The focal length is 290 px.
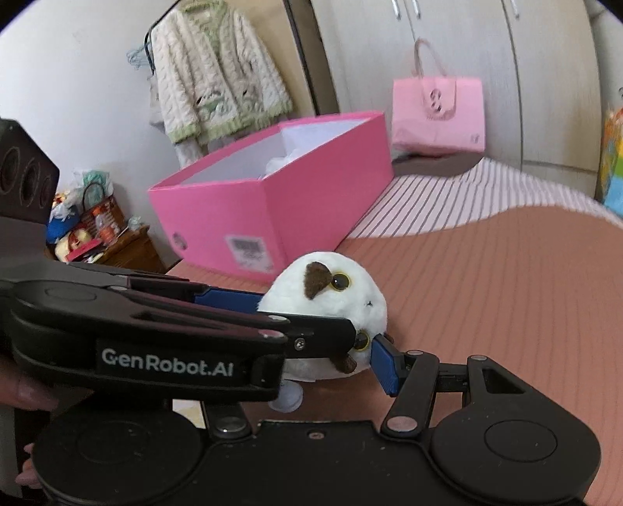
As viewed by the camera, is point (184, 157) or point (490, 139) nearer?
point (490, 139)

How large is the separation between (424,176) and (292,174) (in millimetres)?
280

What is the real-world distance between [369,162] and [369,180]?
0.074ft

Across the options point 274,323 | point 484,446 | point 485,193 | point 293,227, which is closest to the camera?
point 484,446

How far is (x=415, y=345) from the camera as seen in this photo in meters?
0.189

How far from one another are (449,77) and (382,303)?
37.31 inches

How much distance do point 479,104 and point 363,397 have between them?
920mm

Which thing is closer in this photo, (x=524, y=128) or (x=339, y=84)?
(x=524, y=128)

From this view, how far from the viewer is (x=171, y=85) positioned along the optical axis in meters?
0.793

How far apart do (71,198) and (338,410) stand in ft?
4.578

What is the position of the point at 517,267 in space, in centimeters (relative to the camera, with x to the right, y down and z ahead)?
(18.5, -0.7, 22.1)

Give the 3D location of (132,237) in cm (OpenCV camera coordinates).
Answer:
(-78.2, -16.1, 105.7)

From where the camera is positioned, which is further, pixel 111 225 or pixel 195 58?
pixel 111 225

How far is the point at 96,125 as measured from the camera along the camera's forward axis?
1.025 metres

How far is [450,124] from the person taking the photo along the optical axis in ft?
2.461

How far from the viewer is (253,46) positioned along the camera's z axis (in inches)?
36.64

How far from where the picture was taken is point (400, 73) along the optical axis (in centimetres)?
82.1

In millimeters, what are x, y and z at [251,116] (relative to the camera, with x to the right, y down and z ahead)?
(-264, -652, 1051)

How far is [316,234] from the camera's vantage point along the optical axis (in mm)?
272

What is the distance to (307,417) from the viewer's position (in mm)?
165

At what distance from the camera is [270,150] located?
18.56 inches

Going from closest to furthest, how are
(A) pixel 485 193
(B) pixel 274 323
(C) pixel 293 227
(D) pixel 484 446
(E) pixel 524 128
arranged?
1. (D) pixel 484 446
2. (B) pixel 274 323
3. (C) pixel 293 227
4. (A) pixel 485 193
5. (E) pixel 524 128

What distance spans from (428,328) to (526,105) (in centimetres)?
100.1
